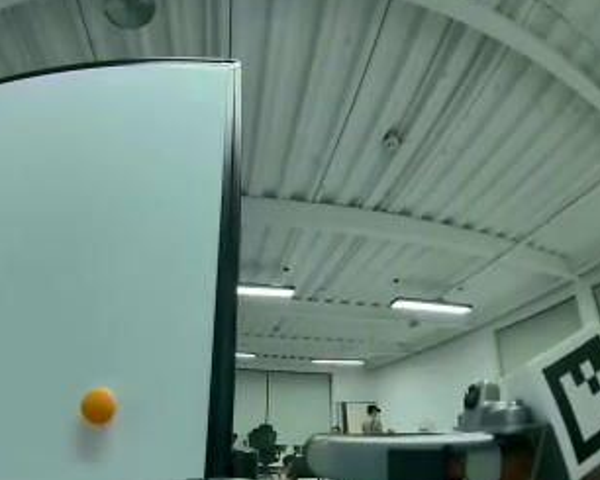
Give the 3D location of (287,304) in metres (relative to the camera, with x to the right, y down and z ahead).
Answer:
(-0.138, 0.792, 3.691)

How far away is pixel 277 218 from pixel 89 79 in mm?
2012

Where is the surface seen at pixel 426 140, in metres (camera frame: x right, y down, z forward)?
(0.867, -0.687, 2.129)

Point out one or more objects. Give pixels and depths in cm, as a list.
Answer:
- whiteboard (12, 332): 16.0 cm

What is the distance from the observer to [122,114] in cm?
33.9

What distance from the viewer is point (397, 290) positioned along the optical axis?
3.858 metres

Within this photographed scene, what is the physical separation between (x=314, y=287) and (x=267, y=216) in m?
1.553

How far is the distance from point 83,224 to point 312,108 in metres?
1.818

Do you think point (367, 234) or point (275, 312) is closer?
point (367, 234)

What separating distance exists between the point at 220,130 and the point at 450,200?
2660 mm

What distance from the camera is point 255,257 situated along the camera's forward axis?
304.5 cm

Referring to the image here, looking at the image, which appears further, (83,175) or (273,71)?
(273,71)

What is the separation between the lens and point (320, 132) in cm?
201.5

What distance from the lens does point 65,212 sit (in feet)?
0.784

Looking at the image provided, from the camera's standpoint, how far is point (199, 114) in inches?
14.48

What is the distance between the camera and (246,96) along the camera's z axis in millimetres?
1725

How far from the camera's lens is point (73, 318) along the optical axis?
186mm

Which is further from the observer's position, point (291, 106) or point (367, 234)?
point (367, 234)
